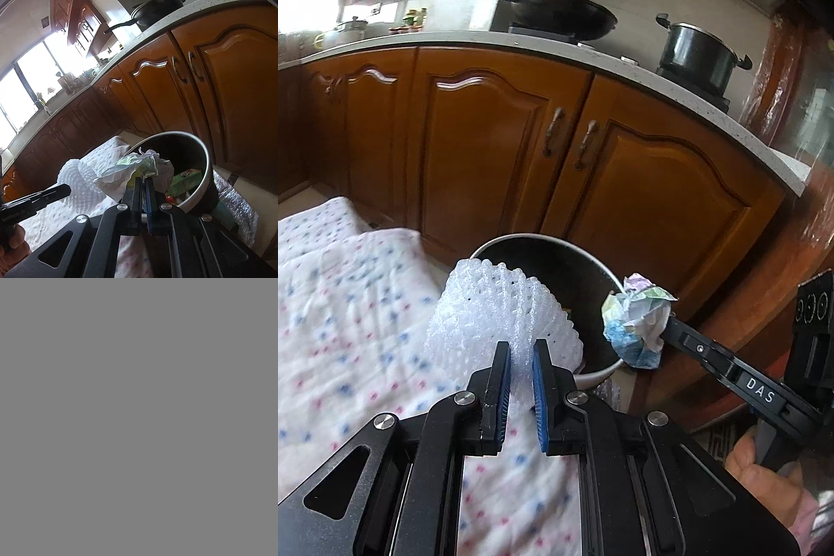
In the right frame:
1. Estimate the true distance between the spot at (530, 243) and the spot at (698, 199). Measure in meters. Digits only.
0.363
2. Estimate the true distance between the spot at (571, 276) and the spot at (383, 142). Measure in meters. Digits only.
0.739
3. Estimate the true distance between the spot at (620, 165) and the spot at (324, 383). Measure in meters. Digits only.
0.564
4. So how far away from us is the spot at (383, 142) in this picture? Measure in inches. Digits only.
24.3
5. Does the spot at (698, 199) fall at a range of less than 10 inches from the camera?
no
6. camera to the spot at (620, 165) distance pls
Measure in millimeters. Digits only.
482
